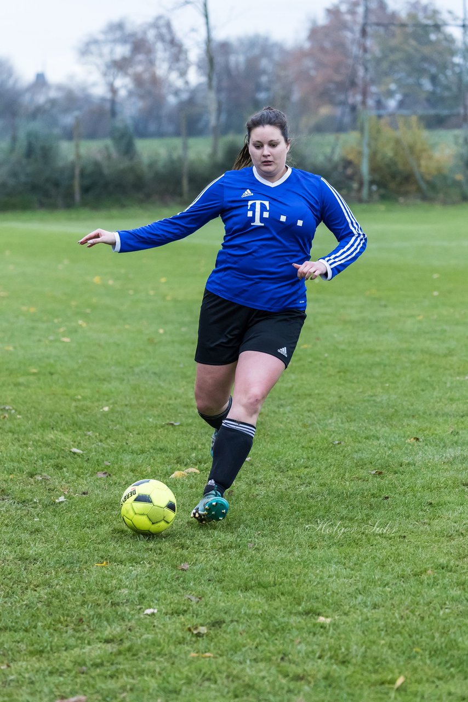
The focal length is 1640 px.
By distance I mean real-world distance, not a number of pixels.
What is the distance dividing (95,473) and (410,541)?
3.16 m

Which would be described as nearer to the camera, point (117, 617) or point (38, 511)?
point (117, 617)

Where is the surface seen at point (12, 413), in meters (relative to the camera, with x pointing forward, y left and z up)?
(14.33, 1.93, -0.54)

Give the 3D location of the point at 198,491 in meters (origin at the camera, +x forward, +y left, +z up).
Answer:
(10.46, 0.23, -0.89)

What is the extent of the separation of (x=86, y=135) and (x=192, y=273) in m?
45.1

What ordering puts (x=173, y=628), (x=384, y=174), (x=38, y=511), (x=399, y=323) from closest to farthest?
(x=173, y=628)
(x=38, y=511)
(x=399, y=323)
(x=384, y=174)

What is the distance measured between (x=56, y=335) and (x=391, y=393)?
7425mm

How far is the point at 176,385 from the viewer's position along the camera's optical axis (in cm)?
1673

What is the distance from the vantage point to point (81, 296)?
29.0 m

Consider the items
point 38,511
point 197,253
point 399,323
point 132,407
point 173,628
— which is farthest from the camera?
point 197,253

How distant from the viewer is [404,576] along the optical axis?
777 cm

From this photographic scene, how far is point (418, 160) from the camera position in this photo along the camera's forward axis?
77.6 meters

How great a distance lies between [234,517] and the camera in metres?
9.46

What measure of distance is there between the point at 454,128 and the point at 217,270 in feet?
231

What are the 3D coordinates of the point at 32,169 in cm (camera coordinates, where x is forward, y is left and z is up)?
(7456, 917, 827)

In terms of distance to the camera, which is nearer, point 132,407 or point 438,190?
point 132,407

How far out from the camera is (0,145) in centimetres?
7750

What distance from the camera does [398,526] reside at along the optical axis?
9.13m

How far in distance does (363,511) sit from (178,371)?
8548 mm

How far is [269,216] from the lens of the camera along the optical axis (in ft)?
31.3

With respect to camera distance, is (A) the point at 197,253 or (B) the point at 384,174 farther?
(B) the point at 384,174

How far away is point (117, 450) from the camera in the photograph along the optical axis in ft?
40.2

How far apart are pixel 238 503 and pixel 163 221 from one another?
5.97 feet
